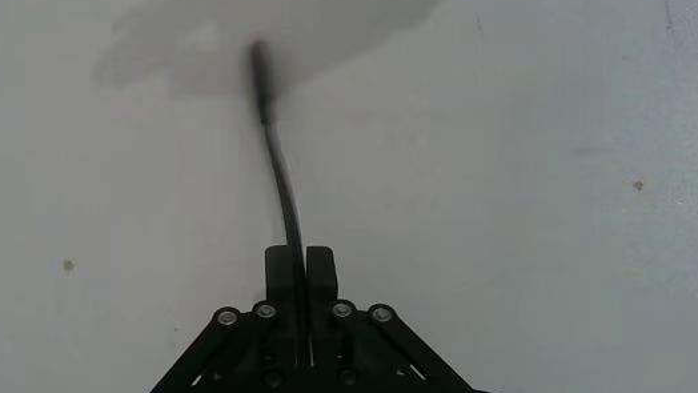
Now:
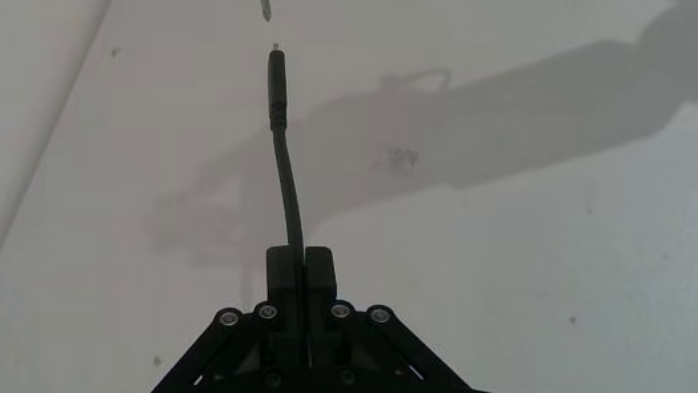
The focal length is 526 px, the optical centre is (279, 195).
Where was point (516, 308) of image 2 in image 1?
[553, 170]
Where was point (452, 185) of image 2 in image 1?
[460, 3]
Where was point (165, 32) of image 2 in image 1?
out of view
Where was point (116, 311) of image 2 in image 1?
[14, 201]
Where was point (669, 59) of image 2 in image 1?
out of view
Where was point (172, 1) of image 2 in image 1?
out of view
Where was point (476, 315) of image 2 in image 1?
[494, 182]
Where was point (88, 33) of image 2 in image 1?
out of view
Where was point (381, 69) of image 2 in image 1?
out of view
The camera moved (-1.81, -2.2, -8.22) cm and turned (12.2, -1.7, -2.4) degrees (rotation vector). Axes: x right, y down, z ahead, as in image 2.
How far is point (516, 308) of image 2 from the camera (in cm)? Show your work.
In image 1: (553, 170)
Lens distortion: small
Without the rotation = (553, 170) rotated by (-12.2, 1.7, 2.4) degrees = (576, 296)
Parallax in x = 576 - 516 = 60 px
Pixels from centre = 576 - 279 = 297 px
Depth = (focal length · move right - pixels from centre · move ahead) / parallax = (526 · (-1.81) - 297 · (-8.22)) / 60 = (-952.06 - (-2441.34)) / 60 = 1489.28 / 60 = 24.8 cm
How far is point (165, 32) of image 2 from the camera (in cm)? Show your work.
In image 1: out of view, so can't triangulate
Estimated depth ≈ 46.2 cm
